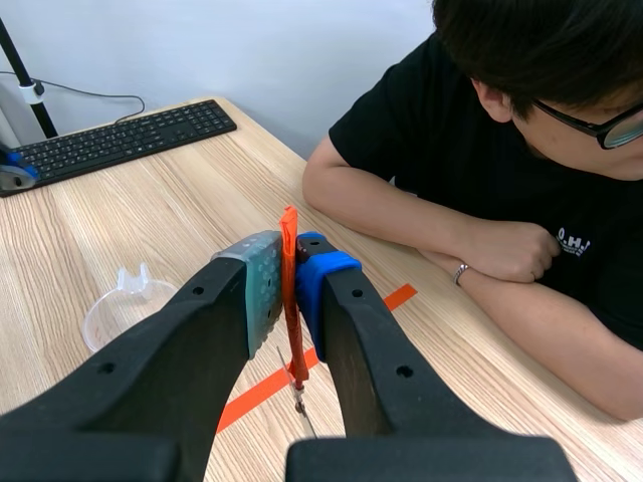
[request] From the camera, how far is point (546, 220)?
1: 1.595 m 2: 0.498 m 3: 0.891 m 4: 2.856 m
[reply] 2
[request] Point (263, 245) is how far from the camera?
1: 0.191 m 2: 0.111 m
[reply] 2
[request] How far is point (97, 186) located from point (546, 220)?
1: 2.043 m 2: 0.396 m 3: 0.685 m 4: 1.183 m
[reply] 3
[request] Can you measure point (109, 76) to point (28, 302)?
1: 0.601 m 2: 2.296 m 3: 4.488 m 4: 1.175 m
[reply] 1
[request] Taking point (558, 422) as the closer one, how much farther is point (97, 186)?
1: 0.050 m 2: 0.106 m 3: 0.225 m
[reply] 3
